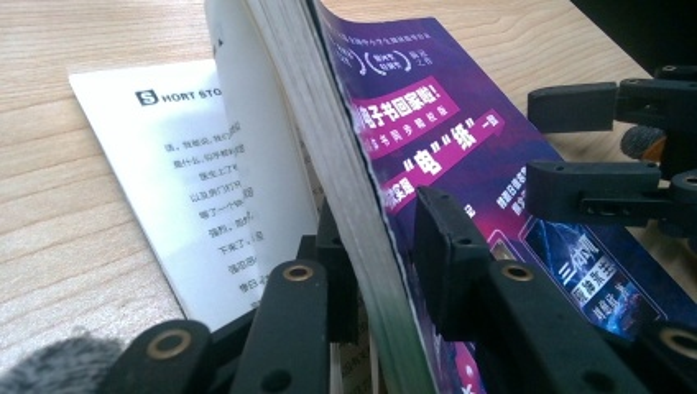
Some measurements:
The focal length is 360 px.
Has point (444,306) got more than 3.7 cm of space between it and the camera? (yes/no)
yes
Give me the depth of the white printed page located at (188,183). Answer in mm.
117 mm
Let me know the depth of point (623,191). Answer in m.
0.12 m
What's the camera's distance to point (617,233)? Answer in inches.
7 in
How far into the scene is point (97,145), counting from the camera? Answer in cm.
11 cm
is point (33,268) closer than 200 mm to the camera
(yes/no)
yes
